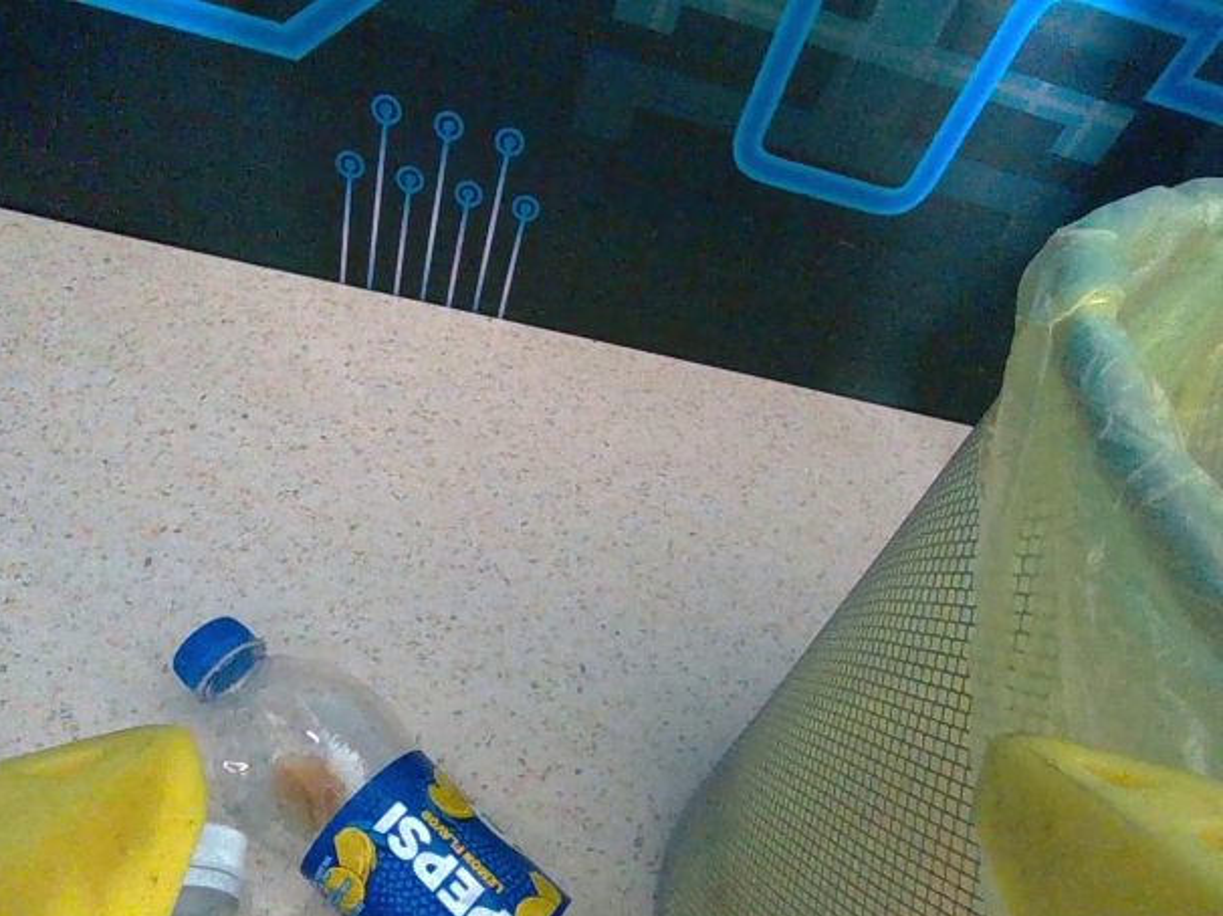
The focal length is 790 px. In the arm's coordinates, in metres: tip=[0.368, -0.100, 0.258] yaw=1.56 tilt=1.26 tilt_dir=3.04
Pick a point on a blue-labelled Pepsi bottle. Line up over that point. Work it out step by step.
Blue-labelled Pepsi bottle: at (386, 848)
Going straight down, the gripper lands: below the image
Gap right in the image ~ -0.014 m
Gap up in the image ~ 0.053 m
Image right, in the arm's axes = (cos(yaw), sin(yaw)) = (cos(1.56), sin(1.56)) = (0.011, 1.000)
Image up, in the arm's axes = (-sin(yaw), cos(yaw)) = (-1.000, 0.011)
Move = gap right * image right + gap up * image up = -0.014 * (0.011, 1.000) + 0.053 * (-1.000, 0.011) = (-0.053, -0.013) m
New position = tip + move = (0.368, -0.100) + (-0.053, -0.013) = (0.315, -0.113) m
Distance to move = sqrt((-0.053)**2 + (-0.013)**2) = 0.055 m
Lined up before the move (within 0.02 m)? 0.055 >= 0.02, so no
